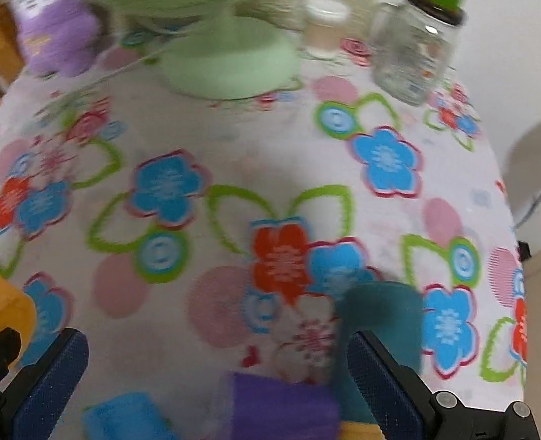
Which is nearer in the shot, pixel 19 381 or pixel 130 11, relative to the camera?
pixel 19 381

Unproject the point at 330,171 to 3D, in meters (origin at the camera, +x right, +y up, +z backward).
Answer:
(0.059, 0.047, -0.296)

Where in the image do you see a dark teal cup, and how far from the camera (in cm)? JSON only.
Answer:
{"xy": [381, 317], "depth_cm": 19.2}

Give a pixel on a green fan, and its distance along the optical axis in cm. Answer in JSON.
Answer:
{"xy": [224, 53], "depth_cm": 33.2}

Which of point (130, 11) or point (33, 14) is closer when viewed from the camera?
point (130, 11)

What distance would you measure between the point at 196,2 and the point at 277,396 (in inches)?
11.36

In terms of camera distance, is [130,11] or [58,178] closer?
[130,11]

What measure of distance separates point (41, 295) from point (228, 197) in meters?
0.196

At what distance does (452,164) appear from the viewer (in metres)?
0.318

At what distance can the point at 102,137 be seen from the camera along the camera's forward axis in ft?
0.980

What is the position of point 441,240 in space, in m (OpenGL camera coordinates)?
(0.170, -0.017, -0.275)

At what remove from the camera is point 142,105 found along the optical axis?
32.1cm

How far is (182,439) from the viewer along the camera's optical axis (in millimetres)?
187

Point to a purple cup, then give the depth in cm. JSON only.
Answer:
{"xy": [280, 419], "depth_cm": 15.0}

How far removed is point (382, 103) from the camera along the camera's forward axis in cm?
34.7

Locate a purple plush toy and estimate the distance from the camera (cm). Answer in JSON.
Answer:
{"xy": [51, 23], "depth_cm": 26.9}

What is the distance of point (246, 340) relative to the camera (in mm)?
225

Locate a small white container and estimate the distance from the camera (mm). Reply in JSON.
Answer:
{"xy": [325, 28], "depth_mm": 332}

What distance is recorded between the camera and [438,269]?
0.861 feet

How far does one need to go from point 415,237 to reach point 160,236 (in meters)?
0.232

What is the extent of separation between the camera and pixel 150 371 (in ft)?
0.679

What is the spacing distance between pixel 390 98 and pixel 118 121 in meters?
0.327
